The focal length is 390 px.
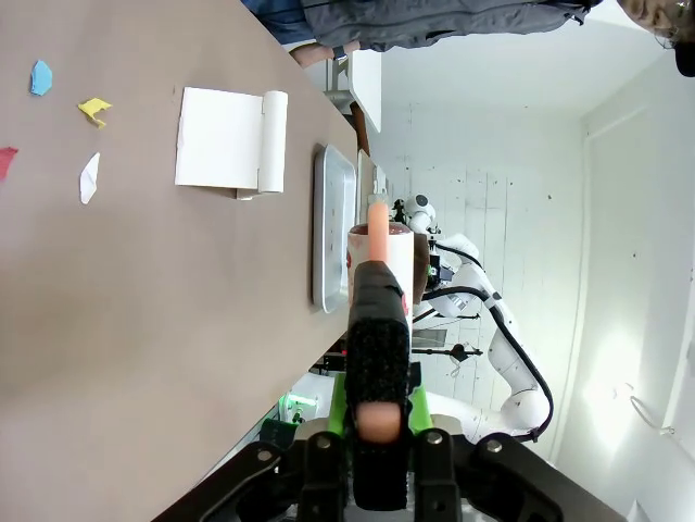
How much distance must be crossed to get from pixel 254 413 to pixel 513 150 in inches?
137.15

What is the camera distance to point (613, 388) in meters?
2.444

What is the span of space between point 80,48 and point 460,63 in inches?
121.04

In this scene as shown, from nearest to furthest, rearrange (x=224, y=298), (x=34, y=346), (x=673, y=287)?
(x=34, y=346) → (x=224, y=298) → (x=673, y=287)

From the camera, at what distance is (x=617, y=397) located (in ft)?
7.695

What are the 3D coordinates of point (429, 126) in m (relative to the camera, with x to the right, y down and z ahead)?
(0.773, -1.329, 3.528)

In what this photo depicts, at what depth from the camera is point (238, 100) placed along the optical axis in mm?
379

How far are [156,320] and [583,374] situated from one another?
147.15 inches

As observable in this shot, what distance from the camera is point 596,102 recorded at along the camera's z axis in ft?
8.707

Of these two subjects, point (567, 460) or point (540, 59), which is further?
point (567, 460)

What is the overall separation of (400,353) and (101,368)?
26.8 cm

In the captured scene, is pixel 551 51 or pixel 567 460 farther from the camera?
pixel 567 460

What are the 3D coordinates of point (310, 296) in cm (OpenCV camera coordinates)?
(-7.7, 5.9, 80.0)

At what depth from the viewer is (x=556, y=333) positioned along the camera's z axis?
3357 millimetres

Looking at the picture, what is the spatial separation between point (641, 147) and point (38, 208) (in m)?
3.051

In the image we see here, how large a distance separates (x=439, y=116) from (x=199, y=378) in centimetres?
359.2

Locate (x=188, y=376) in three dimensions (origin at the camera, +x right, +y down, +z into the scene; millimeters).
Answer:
(-172, 118, 392)

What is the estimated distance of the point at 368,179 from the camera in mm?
2312

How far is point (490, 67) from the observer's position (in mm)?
2668

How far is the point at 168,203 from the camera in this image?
1.156ft

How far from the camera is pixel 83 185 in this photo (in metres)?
0.244

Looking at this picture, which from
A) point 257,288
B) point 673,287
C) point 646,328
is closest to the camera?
point 257,288

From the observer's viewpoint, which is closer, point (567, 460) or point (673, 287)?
point (673, 287)
